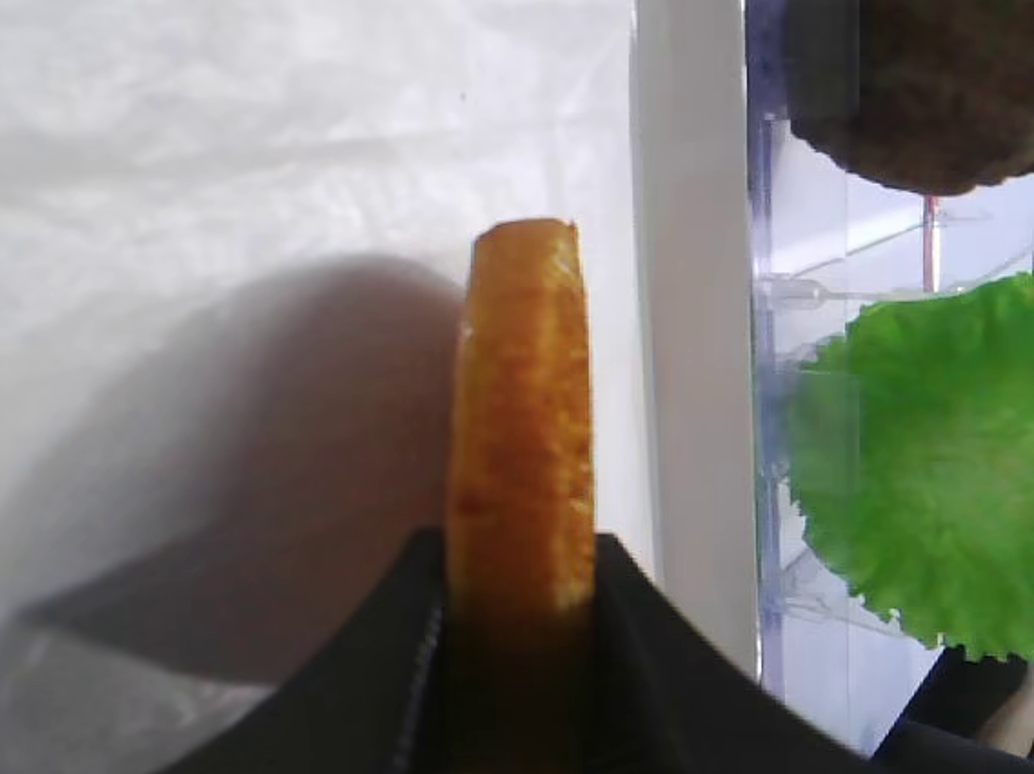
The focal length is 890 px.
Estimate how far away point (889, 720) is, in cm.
44.2
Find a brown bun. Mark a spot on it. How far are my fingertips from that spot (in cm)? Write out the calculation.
Where the fingertips would meet: pixel (520, 595), depth ≈ 12.1 cm
Brown bun: pixel (520, 518), depth ≈ 9.8 cm
Forward = object depth - fingertip depth = 9.8 - 12.1 = -2.3 cm
Right of the fingertips ≈ 0.0 cm
Down from the fingertips ≈ -1.4 cm
Total distance = √(forward² + right² + down²) = √((-2.3)² + 0.0² + (-1.4)²) = 2.7 cm
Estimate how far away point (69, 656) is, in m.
0.128
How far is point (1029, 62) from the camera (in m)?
0.206
